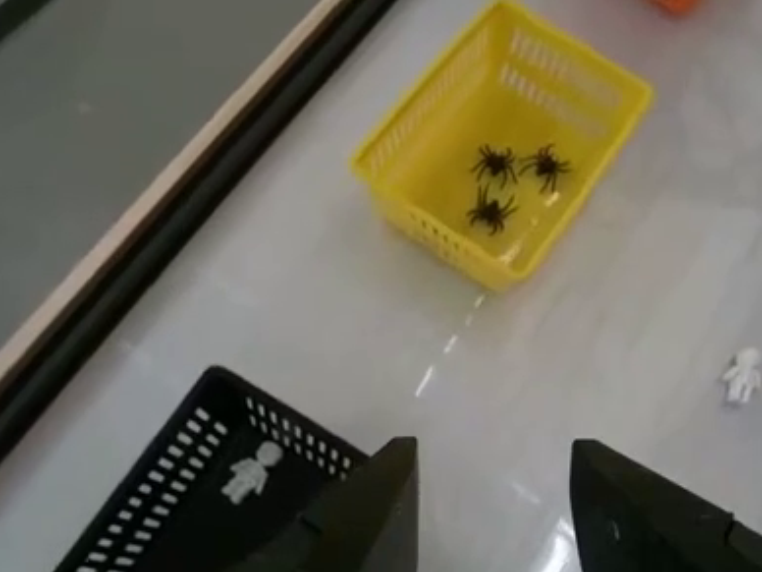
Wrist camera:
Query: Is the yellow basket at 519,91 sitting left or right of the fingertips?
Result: right
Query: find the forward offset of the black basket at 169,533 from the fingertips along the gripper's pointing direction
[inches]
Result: 6.7 in
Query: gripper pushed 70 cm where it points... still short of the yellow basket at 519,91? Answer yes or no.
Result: no
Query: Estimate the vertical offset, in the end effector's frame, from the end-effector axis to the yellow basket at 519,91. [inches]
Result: up 3.0 in
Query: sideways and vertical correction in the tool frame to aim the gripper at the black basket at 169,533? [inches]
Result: left 5.7 in, down 5.3 in
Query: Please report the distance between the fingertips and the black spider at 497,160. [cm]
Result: 32.1 cm
